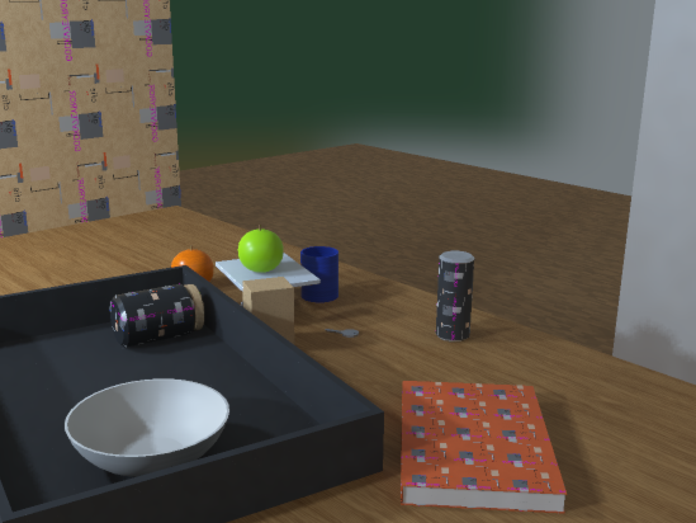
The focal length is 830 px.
1. Is the bowl @ (147, 425) at a shallower depth than the mug @ (322, 269)? Write 1 for yes and 0 for no.
1
2. Give the depth of the jar @ (156, 314) relative to the camera. Give it in cm.
around 123.1 centimeters
3. Depth of the book @ (477, 448) from the viewer? Give it in cm.
around 94.1 centimeters
4. Report the depth value at pixel (405, 429). Give it in cm.
around 98.0 centimeters
